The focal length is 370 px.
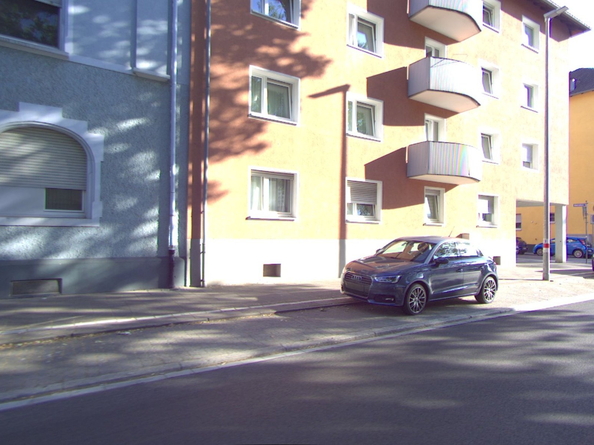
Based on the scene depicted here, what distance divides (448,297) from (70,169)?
8.93 m

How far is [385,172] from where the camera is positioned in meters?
12.7

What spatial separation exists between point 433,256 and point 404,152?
6.53m

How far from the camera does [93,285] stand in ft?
25.4

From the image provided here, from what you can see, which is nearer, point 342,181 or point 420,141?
point 342,181

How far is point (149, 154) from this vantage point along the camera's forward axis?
8447 mm

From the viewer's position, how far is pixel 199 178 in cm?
904

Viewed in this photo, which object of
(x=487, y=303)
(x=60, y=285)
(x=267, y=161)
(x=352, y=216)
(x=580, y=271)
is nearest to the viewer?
(x=60, y=285)

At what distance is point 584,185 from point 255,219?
31316 millimetres

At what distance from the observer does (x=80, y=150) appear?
7.84 m

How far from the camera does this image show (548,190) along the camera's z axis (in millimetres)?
19068

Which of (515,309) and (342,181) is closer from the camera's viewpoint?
(515,309)

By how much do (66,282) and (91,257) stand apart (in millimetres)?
692

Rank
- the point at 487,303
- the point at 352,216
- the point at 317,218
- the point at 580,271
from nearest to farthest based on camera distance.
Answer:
the point at 487,303, the point at 317,218, the point at 352,216, the point at 580,271

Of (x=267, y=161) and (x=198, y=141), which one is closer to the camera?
(x=198, y=141)

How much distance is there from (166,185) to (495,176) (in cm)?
1409

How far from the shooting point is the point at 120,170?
8.12 metres

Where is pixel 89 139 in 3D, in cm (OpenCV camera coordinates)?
(-453, -174, 776)

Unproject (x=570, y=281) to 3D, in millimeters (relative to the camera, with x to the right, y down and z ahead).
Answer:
(8517, 1764, 11843)

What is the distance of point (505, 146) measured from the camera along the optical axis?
16.9 m

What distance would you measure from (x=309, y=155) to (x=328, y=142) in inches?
33.7

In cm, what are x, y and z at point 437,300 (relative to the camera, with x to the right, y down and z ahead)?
(311, 166, 824)

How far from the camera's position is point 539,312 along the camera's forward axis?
7312 millimetres
